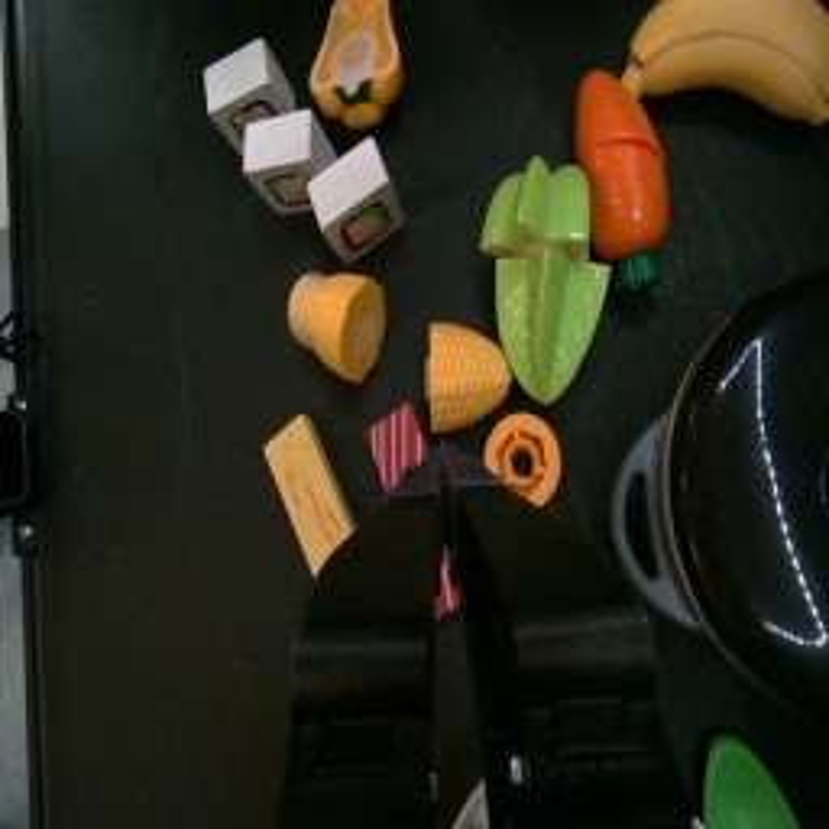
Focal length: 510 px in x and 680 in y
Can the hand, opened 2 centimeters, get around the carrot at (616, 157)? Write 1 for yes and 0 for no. 0
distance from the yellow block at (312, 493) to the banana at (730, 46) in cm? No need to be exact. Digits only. 24
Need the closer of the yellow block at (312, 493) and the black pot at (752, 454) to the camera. black pot
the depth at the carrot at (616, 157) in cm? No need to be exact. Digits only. 22
